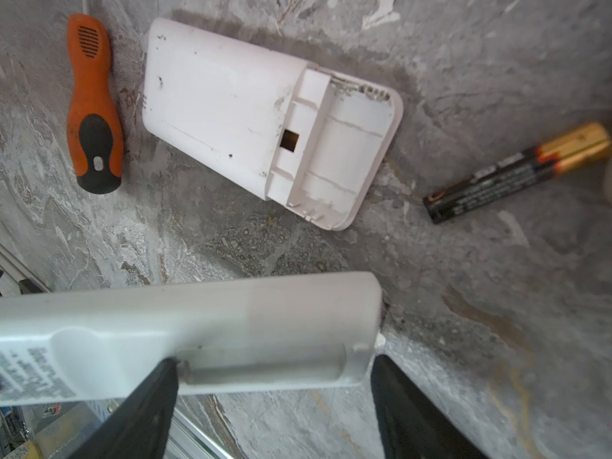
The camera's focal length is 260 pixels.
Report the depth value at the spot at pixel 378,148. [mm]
Roughly 97 millimetres.
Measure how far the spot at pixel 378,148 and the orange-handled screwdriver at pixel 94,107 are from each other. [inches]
Roughly 6.8 inches.
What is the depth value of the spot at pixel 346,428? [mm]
Roughly 141 millimetres.
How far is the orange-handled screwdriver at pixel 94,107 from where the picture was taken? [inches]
Roughly 5.7 inches.
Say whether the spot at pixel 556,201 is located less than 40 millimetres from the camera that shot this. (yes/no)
No.
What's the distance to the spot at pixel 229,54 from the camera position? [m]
Roughly 0.102 metres.
